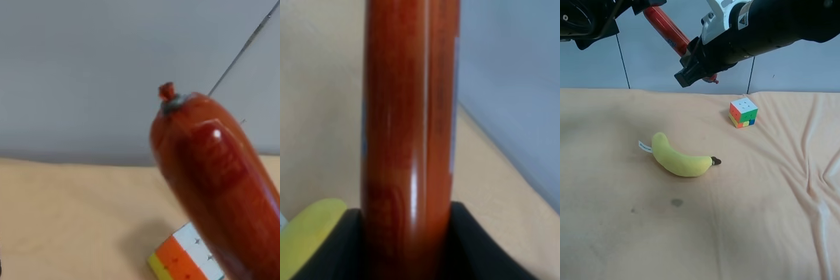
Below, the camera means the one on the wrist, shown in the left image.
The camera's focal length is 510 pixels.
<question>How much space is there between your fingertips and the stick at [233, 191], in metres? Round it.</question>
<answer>It's 0.03 metres.</answer>
